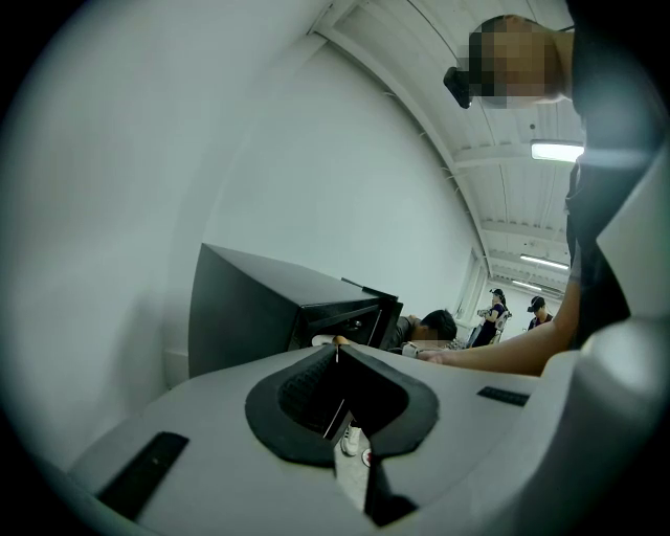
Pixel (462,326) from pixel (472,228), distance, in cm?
201.8
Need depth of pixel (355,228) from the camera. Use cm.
107.7
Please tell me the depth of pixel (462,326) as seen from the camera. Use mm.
2567
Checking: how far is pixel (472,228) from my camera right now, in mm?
2646
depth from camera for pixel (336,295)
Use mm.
232
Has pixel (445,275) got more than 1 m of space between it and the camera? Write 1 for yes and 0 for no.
1
